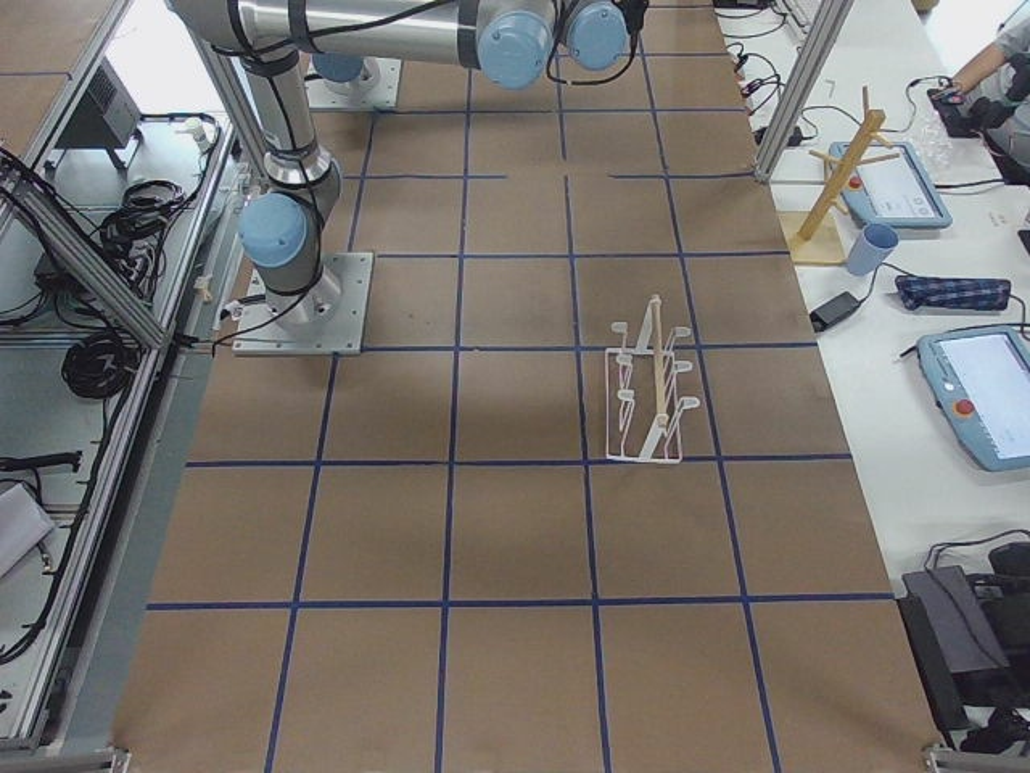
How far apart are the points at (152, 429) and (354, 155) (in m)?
1.206
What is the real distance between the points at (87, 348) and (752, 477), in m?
2.026
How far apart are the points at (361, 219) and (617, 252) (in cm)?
58.2
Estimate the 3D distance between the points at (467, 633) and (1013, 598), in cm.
84.7
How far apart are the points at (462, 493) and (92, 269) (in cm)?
134.7
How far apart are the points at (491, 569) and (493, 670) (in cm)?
15.0
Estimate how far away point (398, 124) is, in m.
1.512
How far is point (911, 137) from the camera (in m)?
1.583
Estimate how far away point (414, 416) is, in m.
1.112
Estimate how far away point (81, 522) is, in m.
1.681
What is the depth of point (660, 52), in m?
1.668
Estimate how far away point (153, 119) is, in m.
2.489
